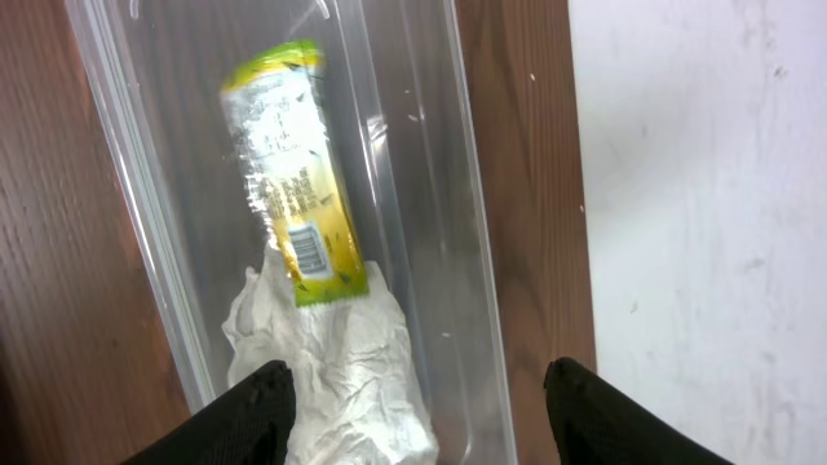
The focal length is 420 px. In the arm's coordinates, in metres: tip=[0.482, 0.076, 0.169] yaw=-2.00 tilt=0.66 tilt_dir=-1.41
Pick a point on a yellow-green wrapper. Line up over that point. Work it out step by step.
Yellow-green wrapper: pixel (291, 175)
Going straight down, the gripper lands at: (260, 269)
Gap right in the picture ≈ 0.010 m
Gap up in the picture ≈ 0.050 m
Picture right, in the arm's axes = (cos(yaw), sin(yaw)) = (cos(-2.00), sin(-2.00)) = (-0.416, -0.909)
Picture up, in the arm's axes = (-sin(yaw), cos(yaw)) = (0.909, -0.416)
Move = gap right · picture right + gap up · picture up = 0.010 · (-0.416, -0.909) + 0.050 · (0.909, -0.416) = (0.041, -0.030) m
Target = tip + move = (0.482, 0.076) + (0.041, -0.030) = (0.523, 0.046) m
Distance to move = √(0.041² + (-0.030)²) = 0.051 m
Lined up before the move (within 0.02 m)? 0.051 ≥ 0.02, so no
